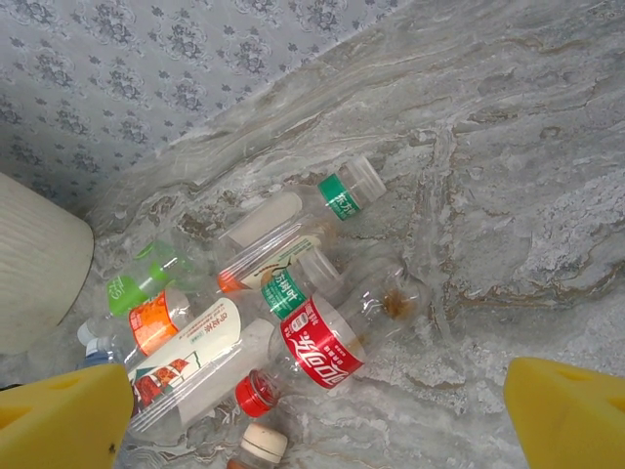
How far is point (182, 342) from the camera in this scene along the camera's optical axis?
0.30 m

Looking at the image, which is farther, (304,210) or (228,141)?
(228,141)

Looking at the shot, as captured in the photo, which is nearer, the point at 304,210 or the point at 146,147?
the point at 304,210

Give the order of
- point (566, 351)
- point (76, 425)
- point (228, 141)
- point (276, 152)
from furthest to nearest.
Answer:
point (228, 141) > point (276, 152) > point (566, 351) > point (76, 425)

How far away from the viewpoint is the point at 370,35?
473 mm

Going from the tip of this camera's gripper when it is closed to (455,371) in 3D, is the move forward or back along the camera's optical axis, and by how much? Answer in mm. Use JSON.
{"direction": "forward", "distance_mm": 164}

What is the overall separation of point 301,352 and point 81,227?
47.8 centimetres

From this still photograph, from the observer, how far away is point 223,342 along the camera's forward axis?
28.9 centimetres

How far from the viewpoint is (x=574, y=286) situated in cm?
24.5

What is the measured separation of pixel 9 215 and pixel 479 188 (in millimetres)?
536

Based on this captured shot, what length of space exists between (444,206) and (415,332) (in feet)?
0.35

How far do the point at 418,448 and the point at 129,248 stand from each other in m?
0.44

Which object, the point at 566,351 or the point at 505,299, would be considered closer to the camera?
the point at 566,351

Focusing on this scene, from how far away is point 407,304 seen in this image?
284 mm

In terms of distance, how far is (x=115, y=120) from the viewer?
1.924ft

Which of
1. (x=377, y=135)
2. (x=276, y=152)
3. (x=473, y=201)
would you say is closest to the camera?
(x=473, y=201)

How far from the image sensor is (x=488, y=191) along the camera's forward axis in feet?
1.00

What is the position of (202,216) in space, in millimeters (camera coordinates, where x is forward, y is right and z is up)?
(475, -138, 23)

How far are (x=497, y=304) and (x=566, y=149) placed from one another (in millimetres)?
133

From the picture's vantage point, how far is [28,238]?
0.48m

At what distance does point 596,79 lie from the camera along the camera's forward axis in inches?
11.85

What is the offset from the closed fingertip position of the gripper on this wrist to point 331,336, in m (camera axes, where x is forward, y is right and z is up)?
(0.157, 0.011, -0.031)

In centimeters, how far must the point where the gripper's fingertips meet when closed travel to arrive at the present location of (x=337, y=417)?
21.5

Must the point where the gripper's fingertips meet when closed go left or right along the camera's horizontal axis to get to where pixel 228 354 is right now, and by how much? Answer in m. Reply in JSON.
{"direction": "left", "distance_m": 0.066}

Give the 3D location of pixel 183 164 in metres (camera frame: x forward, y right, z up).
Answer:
(0.553, -0.190, 0.102)

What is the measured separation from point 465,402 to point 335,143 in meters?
0.28

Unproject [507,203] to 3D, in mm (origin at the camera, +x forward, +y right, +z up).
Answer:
(292, 149, 24)
